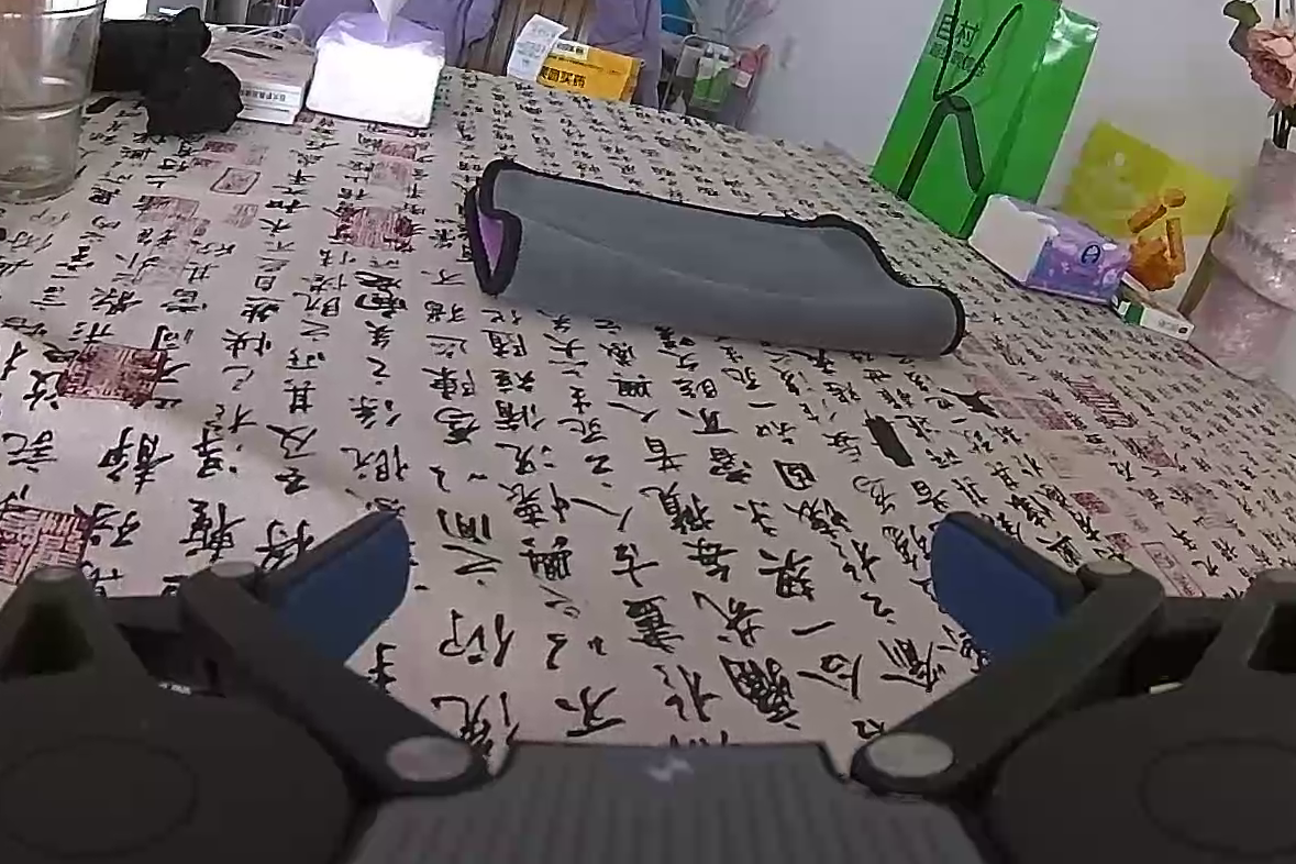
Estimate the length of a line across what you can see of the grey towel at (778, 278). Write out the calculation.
Physical size ≈ 31.4 cm
Opposite edges: (466, 225), (961, 310)
Apparent size = sqrt((961 - 466)^2 + (310 - 225)^2) = 502 px
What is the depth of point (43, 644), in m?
0.067
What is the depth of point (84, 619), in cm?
6.8
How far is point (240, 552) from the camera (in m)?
0.224
